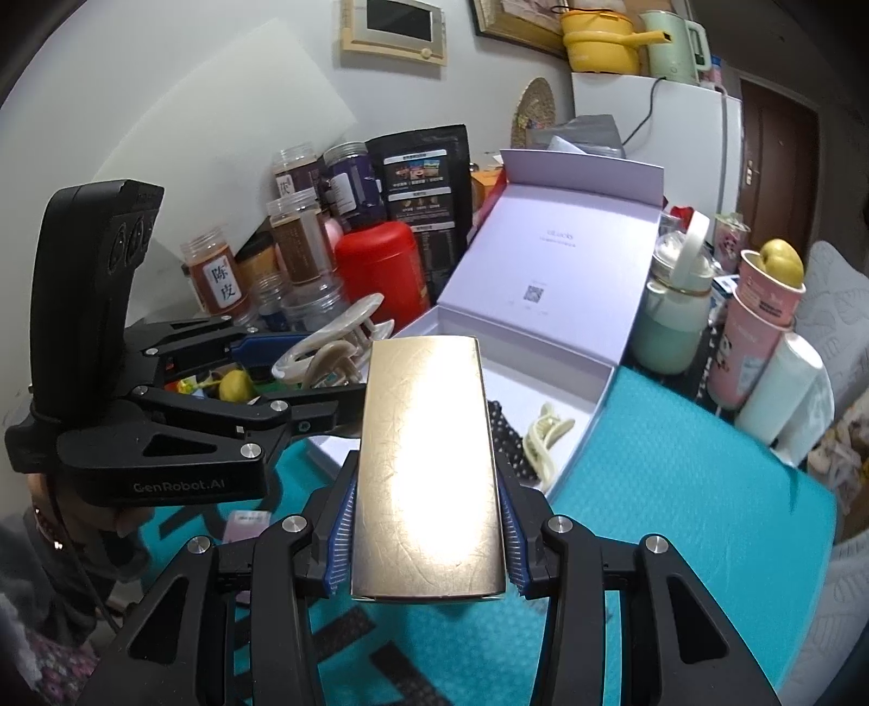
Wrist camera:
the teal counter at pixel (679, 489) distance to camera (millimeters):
222
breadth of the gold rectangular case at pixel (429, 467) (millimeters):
43
